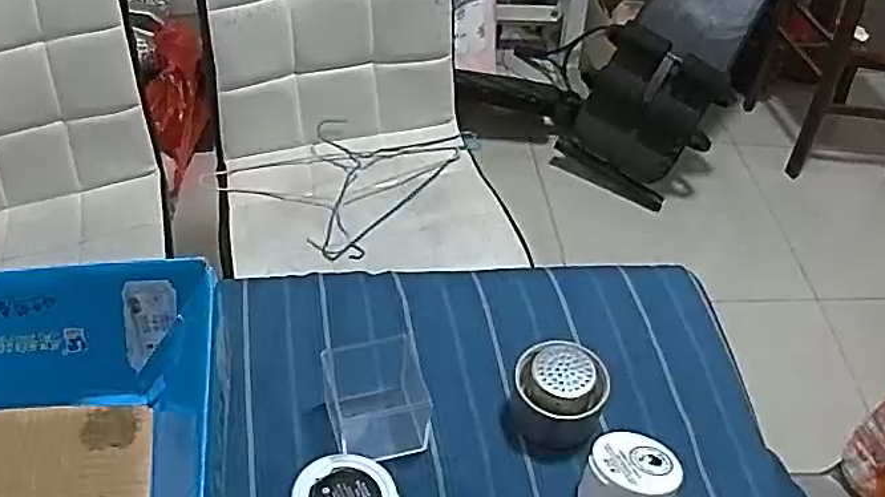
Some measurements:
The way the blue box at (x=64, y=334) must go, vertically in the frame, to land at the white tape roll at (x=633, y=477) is down.
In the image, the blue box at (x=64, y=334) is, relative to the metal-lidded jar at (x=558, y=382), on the left.
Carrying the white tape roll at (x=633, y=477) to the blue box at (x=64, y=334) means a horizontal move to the left in the frame.
